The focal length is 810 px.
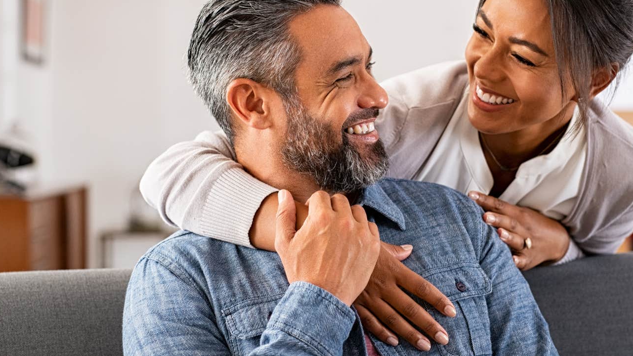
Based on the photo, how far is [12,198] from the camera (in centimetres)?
386

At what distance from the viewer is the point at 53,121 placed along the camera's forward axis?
611cm

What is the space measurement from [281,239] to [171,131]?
5262 millimetres

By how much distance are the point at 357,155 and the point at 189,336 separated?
0.40m

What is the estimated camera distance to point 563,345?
151 centimetres

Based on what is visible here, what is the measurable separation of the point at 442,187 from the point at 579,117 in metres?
0.29

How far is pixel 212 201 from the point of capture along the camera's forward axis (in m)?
1.27

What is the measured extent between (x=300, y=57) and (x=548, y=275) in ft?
2.13

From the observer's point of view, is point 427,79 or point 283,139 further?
point 427,79

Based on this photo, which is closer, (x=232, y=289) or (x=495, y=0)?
(x=232, y=289)

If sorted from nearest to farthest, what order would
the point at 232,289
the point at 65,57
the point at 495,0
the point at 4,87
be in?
the point at 232,289
the point at 495,0
the point at 4,87
the point at 65,57

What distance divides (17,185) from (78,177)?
89.1 inches

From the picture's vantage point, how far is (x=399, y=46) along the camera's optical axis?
253 inches

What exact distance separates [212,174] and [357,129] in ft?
0.81

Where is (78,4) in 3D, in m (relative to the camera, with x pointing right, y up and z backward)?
(-1.80, 1.31, -6.16)

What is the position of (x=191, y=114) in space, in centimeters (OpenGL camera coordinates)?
(-97, 49, -630)

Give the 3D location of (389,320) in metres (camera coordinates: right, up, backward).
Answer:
(0.11, -0.21, -1.21)

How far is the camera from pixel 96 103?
6.20 metres

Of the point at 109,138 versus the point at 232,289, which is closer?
the point at 232,289

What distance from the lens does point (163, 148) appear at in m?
6.29

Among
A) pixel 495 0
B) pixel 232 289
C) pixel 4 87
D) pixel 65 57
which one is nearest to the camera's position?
pixel 232 289

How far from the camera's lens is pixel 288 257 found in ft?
3.72

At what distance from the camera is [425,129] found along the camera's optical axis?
62.5 inches
